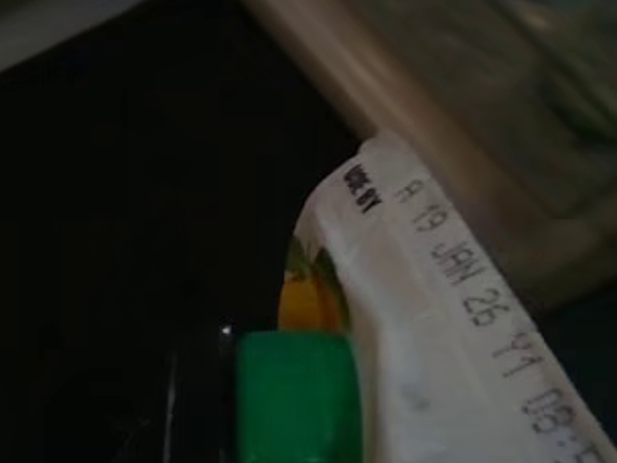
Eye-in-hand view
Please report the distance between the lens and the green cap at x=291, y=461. About 83 millimetres.
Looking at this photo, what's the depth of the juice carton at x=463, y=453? About 76 millimetres.
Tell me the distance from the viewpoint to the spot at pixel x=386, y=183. About 104 millimetres.
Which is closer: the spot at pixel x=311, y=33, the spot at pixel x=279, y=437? The spot at pixel x=279, y=437.
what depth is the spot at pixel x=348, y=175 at About 109 millimetres.
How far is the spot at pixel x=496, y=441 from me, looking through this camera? About 76 millimetres.
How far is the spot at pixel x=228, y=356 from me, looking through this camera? About 94 millimetres.
